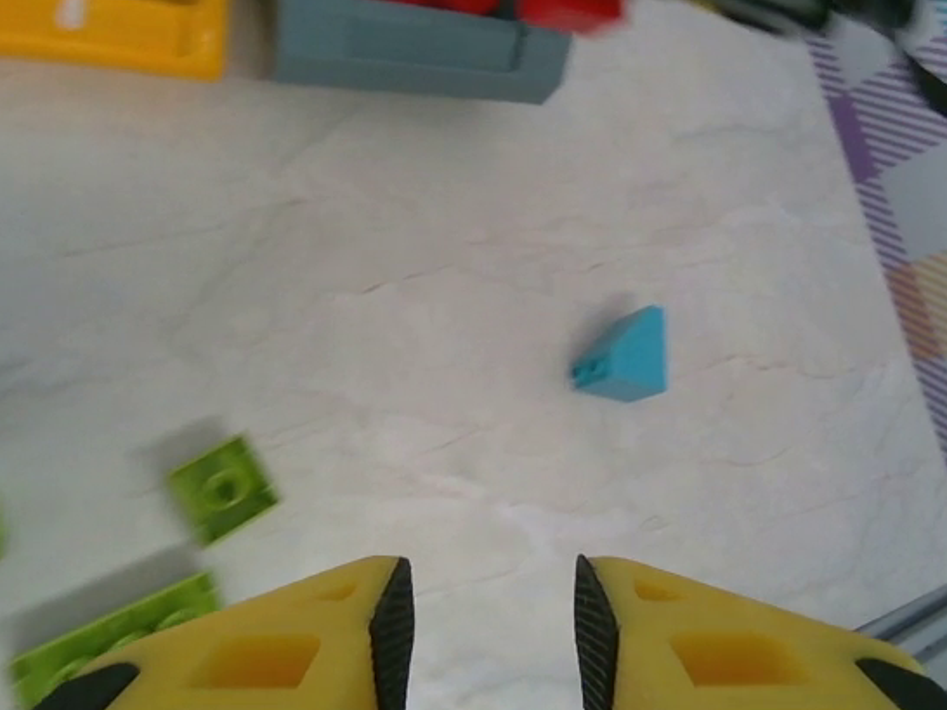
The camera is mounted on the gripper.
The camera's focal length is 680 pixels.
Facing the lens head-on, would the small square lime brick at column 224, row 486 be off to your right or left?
Right.

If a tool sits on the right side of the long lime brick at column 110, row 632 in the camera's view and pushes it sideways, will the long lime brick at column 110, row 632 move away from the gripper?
Yes.

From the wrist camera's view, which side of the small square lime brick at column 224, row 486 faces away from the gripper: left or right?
Left.

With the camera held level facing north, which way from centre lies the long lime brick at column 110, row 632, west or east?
West.

